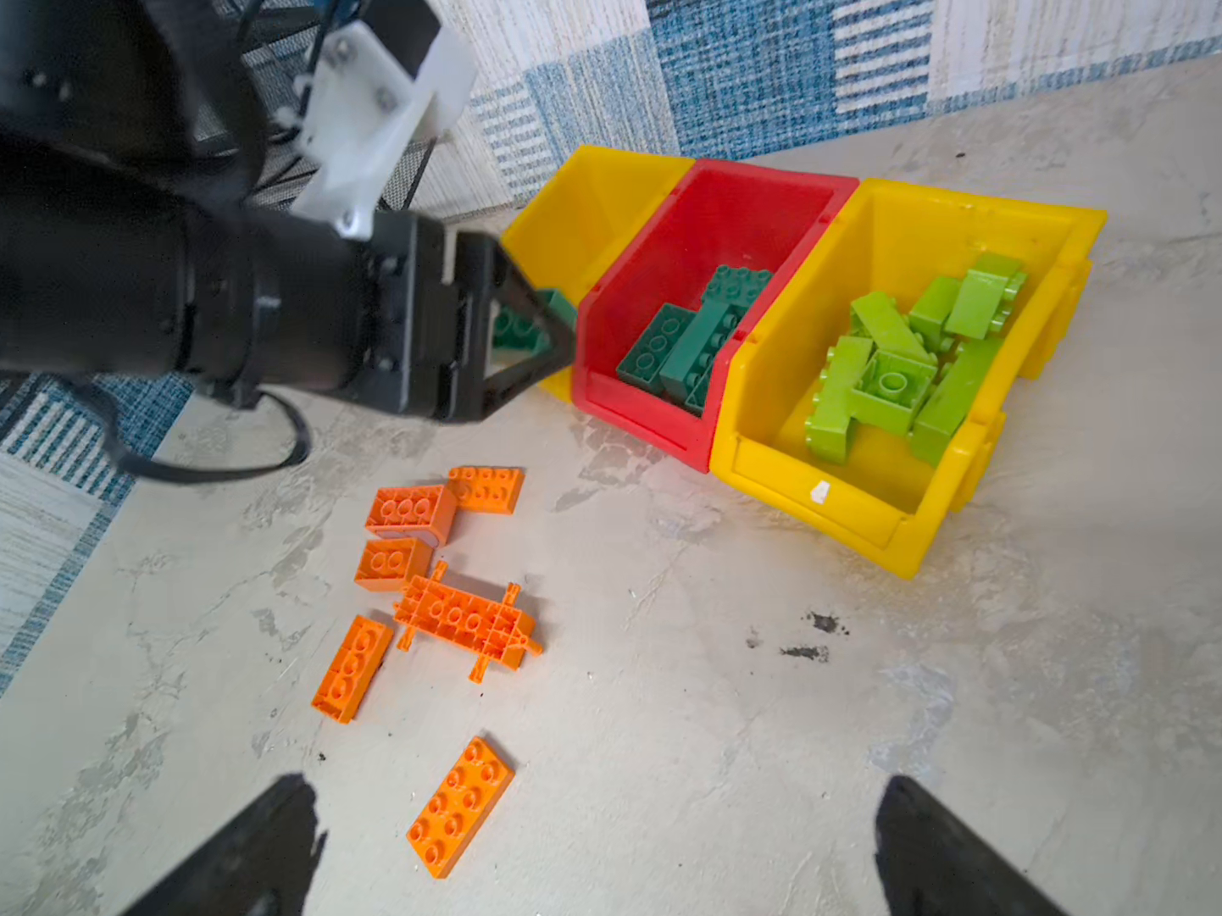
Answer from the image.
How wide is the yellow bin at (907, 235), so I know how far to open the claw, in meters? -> 0.12 m
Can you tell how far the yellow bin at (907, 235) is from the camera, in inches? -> 13 in
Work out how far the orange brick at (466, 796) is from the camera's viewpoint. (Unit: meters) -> 0.32 m
